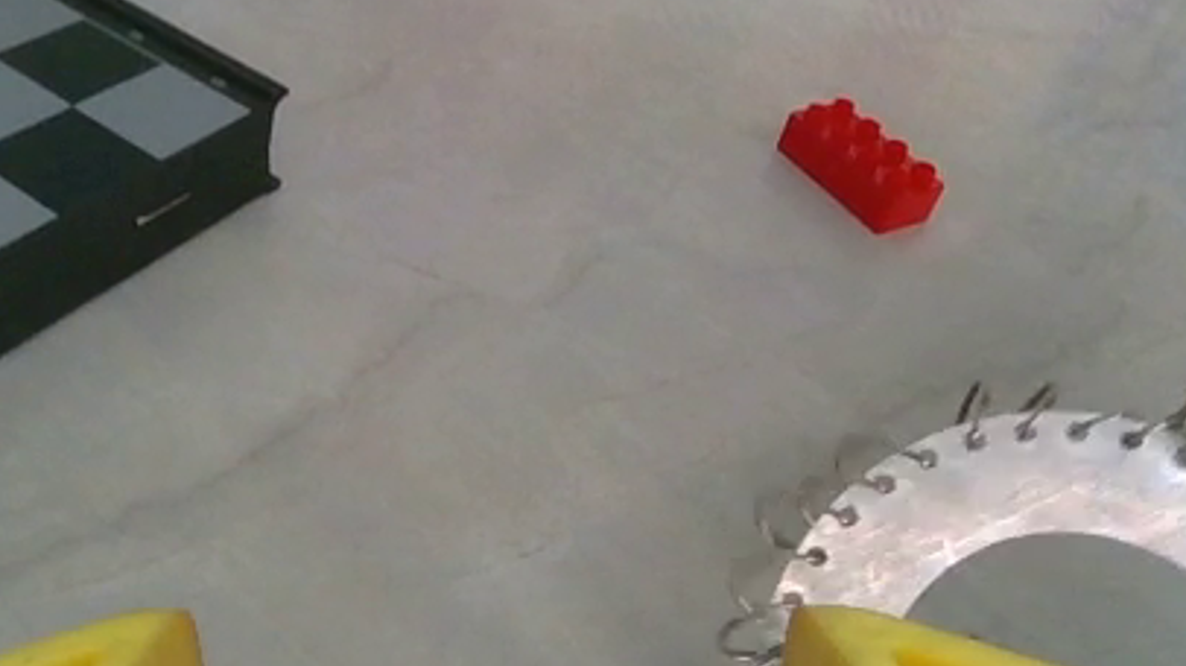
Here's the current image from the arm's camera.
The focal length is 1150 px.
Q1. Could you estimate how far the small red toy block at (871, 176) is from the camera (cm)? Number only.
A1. 46.7

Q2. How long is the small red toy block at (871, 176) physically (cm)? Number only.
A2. 7.0

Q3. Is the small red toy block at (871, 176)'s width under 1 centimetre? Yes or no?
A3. no

